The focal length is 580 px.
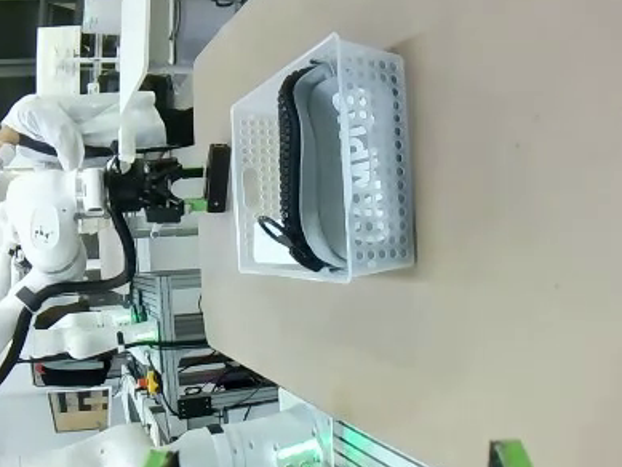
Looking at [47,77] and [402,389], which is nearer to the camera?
[402,389]

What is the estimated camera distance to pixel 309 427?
1001 millimetres

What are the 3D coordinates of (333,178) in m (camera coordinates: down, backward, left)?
(-0.050, -0.518, -0.020)

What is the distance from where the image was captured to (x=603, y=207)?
1.071 feet

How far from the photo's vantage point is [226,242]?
100.5 centimetres

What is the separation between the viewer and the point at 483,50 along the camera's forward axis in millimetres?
416

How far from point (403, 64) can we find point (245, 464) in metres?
0.744

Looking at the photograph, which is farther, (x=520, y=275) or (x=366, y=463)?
(x=366, y=463)

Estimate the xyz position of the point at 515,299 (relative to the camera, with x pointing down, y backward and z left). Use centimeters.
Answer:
(4.6, -40.0, -14.9)

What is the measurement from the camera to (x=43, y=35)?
4.871m

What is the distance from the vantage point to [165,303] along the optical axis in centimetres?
236.4

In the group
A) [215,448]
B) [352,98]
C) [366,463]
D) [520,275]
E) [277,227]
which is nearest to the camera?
[520,275]

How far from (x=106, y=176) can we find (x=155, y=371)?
5.269 feet

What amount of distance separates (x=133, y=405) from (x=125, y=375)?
225 mm

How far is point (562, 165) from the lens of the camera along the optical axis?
0.356 m

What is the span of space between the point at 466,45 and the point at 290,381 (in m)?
0.520

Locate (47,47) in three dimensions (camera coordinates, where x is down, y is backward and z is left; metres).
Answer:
(-1.799, -4.882, 2.464)

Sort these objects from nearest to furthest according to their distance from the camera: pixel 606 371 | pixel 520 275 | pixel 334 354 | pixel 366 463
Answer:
pixel 606 371
pixel 520 275
pixel 334 354
pixel 366 463

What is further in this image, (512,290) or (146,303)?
(146,303)

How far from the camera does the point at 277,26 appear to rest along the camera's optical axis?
30.24 inches

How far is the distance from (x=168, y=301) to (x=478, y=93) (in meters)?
2.130

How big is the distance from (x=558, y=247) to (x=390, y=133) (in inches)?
7.63

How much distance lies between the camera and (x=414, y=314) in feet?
1.683
